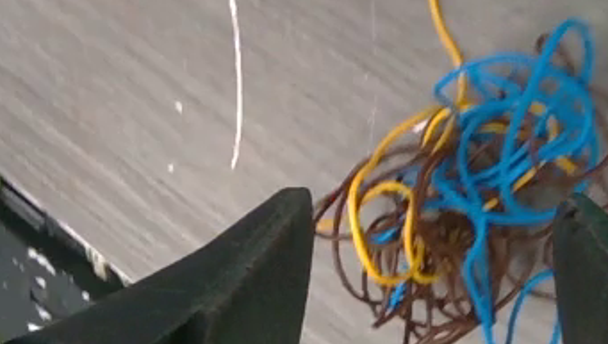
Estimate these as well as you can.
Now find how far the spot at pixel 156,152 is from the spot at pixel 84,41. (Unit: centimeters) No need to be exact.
About 5 cm

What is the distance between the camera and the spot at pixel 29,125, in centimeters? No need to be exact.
About 33 cm

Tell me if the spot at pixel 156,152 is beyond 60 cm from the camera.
Nope

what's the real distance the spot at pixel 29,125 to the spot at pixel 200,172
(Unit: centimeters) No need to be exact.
About 8 cm

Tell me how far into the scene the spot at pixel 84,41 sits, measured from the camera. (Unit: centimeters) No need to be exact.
About 31 cm

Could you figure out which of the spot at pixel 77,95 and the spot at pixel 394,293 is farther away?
The spot at pixel 77,95

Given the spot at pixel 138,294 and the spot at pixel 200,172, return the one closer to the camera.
The spot at pixel 138,294

